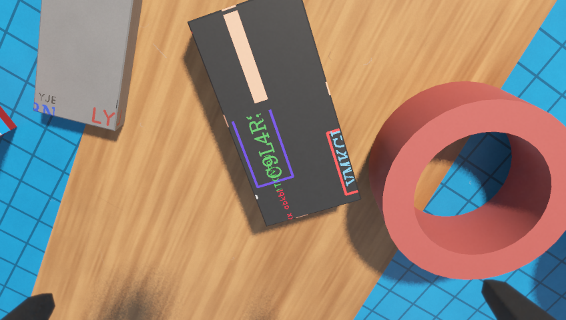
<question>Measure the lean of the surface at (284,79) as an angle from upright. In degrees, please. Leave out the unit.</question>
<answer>90</answer>
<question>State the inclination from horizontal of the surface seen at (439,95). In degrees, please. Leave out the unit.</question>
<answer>90</answer>
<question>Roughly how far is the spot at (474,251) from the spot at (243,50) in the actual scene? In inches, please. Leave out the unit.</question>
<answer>7</answer>
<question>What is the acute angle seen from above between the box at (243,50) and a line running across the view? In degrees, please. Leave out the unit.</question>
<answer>72</answer>
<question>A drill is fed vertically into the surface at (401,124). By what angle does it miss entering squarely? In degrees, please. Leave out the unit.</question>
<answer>90</answer>
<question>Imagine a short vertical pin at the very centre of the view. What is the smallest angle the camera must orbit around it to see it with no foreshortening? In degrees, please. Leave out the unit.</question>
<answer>69</answer>
